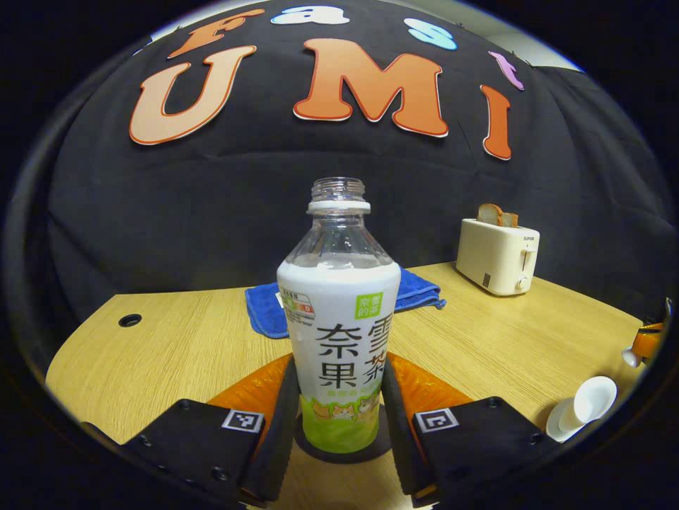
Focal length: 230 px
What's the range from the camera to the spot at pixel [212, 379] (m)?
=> 0.197
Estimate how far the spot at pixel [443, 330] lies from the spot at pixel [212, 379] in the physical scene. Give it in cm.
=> 33.3
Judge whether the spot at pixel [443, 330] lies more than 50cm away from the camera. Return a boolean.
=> False
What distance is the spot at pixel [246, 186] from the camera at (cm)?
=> 40.3
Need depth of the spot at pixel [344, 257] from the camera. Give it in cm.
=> 9.0
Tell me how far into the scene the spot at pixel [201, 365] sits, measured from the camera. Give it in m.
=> 0.217
